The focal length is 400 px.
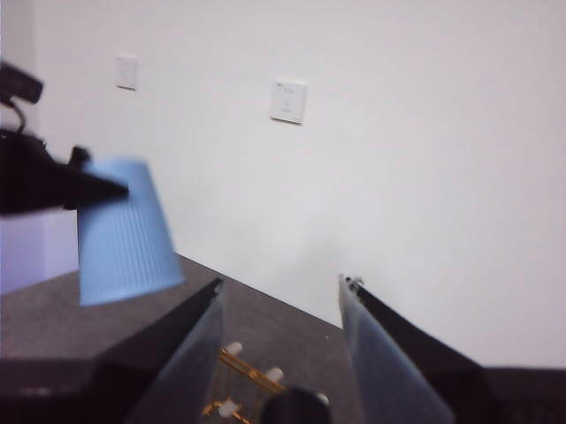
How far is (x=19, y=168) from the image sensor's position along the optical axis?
0.29 meters

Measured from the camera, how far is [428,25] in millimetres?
732

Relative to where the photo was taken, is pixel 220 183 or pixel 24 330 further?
pixel 220 183

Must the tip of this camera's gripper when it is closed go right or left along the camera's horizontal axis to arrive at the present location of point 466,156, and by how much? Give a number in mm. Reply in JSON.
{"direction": "right", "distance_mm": 328}

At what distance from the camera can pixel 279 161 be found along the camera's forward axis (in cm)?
94.4

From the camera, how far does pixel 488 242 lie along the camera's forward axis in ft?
2.48

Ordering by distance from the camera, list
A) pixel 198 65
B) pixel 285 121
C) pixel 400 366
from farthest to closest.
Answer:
pixel 198 65, pixel 285 121, pixel 400 366

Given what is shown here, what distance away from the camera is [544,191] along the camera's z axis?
27.27 inches

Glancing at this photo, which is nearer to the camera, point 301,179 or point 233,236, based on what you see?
point 301,179

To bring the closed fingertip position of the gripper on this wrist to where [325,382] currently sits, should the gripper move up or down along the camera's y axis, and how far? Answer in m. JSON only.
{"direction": "down", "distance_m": 0.312}

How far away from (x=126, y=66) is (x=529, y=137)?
3.277ft

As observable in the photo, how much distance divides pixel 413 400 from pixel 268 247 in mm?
944

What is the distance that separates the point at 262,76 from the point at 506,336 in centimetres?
74.9

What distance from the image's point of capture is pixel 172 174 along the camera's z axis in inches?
44.11

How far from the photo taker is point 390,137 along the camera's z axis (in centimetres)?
80.7

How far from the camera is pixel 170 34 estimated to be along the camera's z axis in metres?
1.01

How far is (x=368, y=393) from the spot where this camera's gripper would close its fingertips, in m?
0.04

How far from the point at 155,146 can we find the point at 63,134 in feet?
1.37

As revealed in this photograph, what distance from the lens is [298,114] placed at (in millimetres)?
896

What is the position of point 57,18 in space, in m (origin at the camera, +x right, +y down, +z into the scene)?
(-0.691, -0.575, 1.188)

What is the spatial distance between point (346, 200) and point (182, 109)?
1.646ft

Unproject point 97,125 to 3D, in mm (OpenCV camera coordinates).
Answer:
(-585, -259, 1219)

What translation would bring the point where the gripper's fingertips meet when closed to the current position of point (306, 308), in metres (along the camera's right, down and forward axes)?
(0.042, 0.222, 0.873)

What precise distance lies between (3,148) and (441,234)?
727 millimetres

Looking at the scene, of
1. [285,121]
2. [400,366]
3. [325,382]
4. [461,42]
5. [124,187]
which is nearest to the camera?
[400,366]

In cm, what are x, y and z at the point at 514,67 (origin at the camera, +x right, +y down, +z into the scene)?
(38.0, -24.3, 67.8)

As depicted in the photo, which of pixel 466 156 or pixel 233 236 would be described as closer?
pixel 466 156
